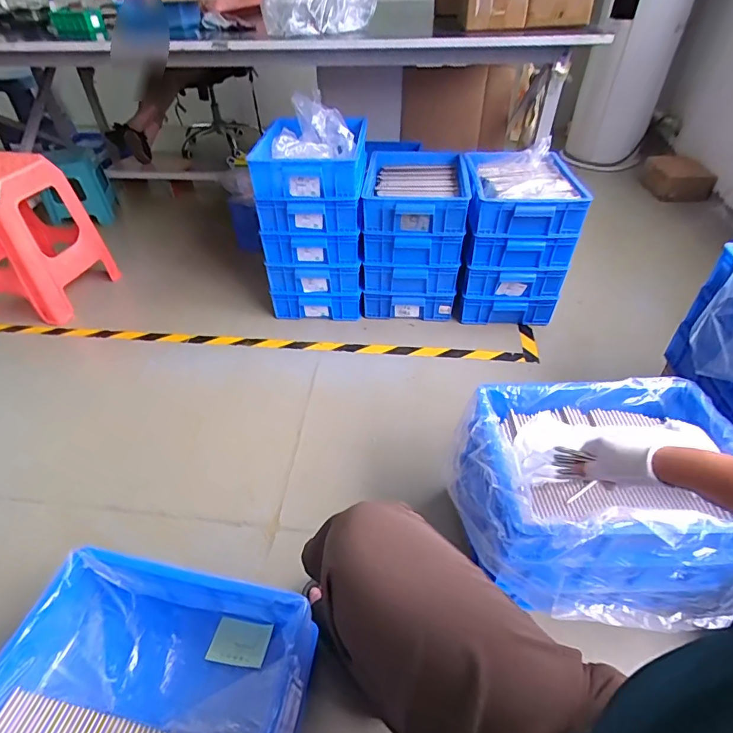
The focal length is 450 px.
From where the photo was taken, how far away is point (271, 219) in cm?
127.8

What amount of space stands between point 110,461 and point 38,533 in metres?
0.23

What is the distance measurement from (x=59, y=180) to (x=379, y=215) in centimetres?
102.5

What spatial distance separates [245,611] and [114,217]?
1899 millimetres

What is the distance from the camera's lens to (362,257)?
1.35m

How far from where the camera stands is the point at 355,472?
43.36 inches

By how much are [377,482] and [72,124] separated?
8.029ft

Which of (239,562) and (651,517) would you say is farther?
(239,562)

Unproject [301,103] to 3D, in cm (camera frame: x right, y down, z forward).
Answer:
(-17.8, -71.2, 124.0)

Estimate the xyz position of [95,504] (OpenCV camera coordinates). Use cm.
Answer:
(-60.9, 31.0, 99.3)

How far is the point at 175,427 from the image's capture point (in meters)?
1.07

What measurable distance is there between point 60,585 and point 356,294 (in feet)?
3.43

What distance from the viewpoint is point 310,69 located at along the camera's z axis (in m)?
1.51

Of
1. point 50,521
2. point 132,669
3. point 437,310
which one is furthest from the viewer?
point 437,310

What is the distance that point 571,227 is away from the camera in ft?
4.15

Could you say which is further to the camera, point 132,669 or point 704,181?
point 704,181

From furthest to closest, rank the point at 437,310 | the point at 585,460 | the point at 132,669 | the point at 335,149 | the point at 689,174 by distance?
the point at 689,174 > the point at 437,310 > the point at 335,149 > the point at 132,669 > the point at 585,460

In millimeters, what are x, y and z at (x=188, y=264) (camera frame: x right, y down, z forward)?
(-656, -373, 1657)

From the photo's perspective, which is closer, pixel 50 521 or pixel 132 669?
pixel 132 669

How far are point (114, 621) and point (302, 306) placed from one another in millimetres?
982

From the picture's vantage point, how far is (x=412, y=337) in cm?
142.3

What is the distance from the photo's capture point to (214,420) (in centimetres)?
112.5

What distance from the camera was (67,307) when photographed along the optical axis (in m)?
1.49
